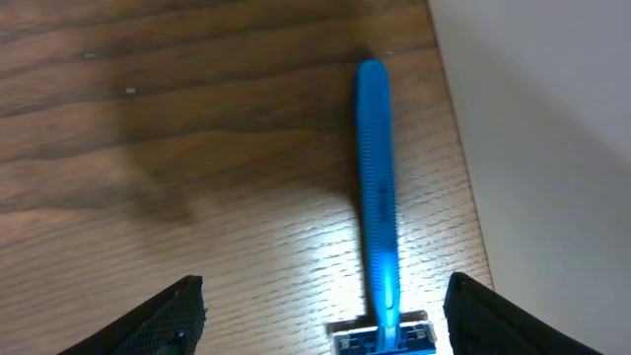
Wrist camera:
### Report the depth value at the blue Gillette razor @ [397, 338].
A. 6.5 cm B. 12.2 cm
B

### Give me the side offset to the blue Gillette razor @ [397, 338], measured from the fingertips.
A. right: 3.2 cm B. left: 3.2 cm
A

